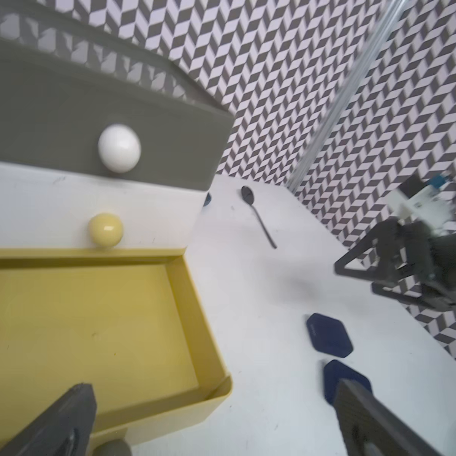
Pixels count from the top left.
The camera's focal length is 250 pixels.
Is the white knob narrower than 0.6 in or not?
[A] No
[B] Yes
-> [A]
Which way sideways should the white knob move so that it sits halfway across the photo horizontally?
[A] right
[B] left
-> [A]
